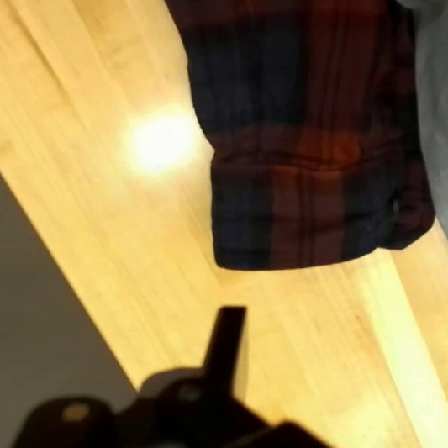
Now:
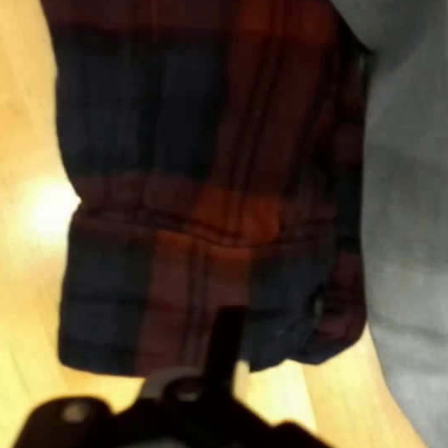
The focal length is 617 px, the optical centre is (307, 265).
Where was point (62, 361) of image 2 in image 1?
[219, 264]
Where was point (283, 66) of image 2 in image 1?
[349, 32]
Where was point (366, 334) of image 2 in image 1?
[436, 221]
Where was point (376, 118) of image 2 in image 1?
[422, 62]
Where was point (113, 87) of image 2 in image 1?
[228, 66]
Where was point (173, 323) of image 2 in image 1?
[293, 230]
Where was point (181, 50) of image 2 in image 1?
[273, 30]
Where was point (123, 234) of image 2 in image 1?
[249, 171]
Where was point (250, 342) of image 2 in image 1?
[350, 238]
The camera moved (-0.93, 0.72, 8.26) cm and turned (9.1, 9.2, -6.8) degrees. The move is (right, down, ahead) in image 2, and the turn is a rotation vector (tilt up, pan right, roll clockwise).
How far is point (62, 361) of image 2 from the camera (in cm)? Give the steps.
In image 1: (219, 264)
Lens distortion: small
With the camera's turn undone = (219, 264) rotated by (-9.1, -9.2, 6.8) degrees = (108, 347)
Shift in x = 108 − 62 = 46 px
Pixels from centre = 108 − 307 = -199 px
Depth = (focal length × move right − pixels from centre × move ahead) ÷ shift = (617 × (-0.93) − (-199) × 8.26) ÷ 46 = (-573.81 − (-1643.74)) ÷ 46 = 1069.93 ÷ 46 = 23.3 cm
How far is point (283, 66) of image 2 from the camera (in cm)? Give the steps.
In image 1: (349, 32)
Lens distortion: small
With the camera's turn undone = (349, 32) rotated by (-9.1, -9.2, 6.8) degrees = (271, 139)
Shift in y = 139 − 66 = 73 px
Pixels from centre = 139 − 265 = -126 px
Depth = (focal length × move down − pixels from centre × move ahead) ÷ shift = (617 × 0.72 − (-126) × 8.26) ÷ 73 = (444.24 − (-1040.76)) ÷ 73 = 1485 ÷ 73 = 20.3 cm
